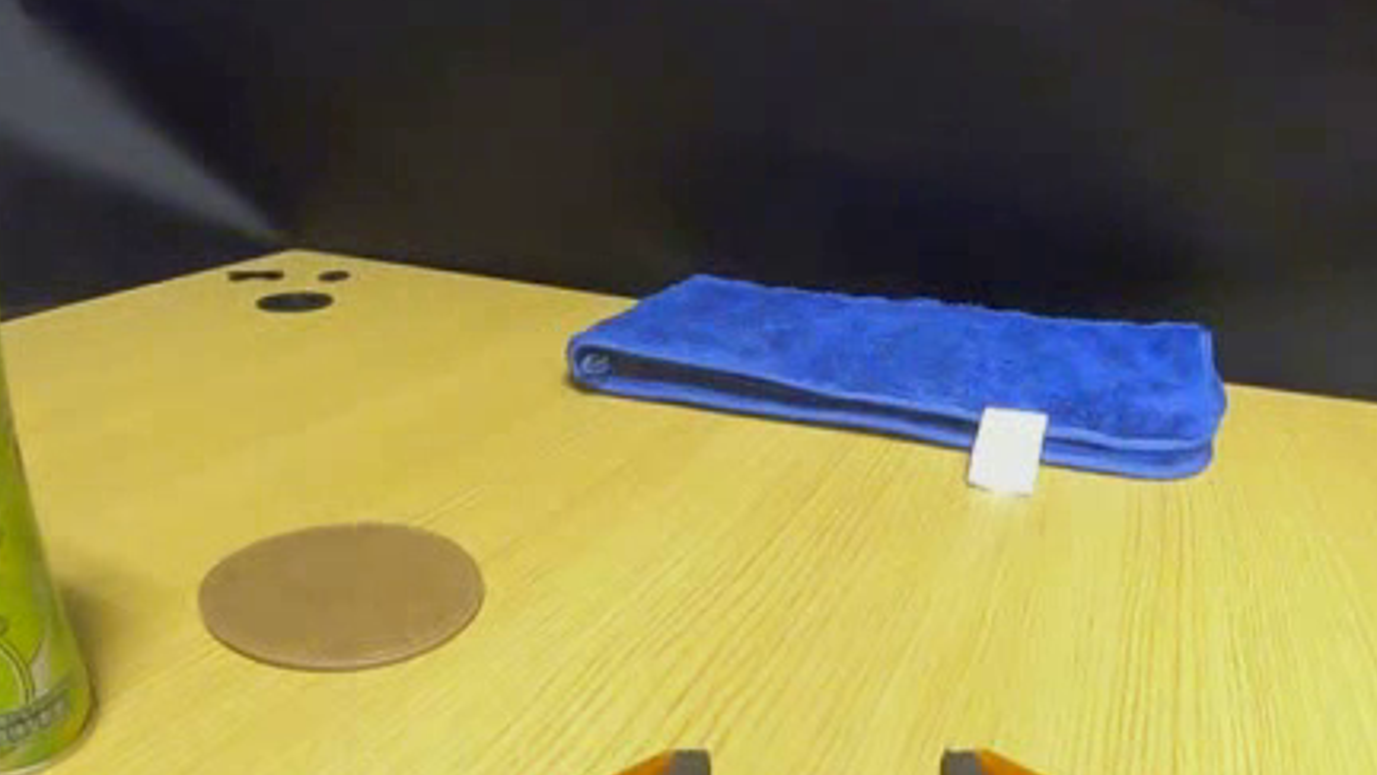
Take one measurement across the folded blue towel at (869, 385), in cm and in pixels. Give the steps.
Physical size ~ 37.6 cm
Edge pixels: (567, 355), (1221, 420)
Size in pixels = sqrt((1221 - 567)**2 + (420 - 355)**2) = 657 px
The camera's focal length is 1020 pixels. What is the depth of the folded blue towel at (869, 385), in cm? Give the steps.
Distance from the camera = focal length * physical size / size in pixels = 1020 * 37.6 / 657 = 58.4 cm
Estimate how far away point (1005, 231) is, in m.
0.655
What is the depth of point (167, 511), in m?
0.363
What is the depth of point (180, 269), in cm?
85.3
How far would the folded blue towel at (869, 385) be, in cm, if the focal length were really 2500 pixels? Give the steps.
Distance from the camera = focal length * physical size / size in pixels = 2500 * 37.6 / 657 = 143.1 cm
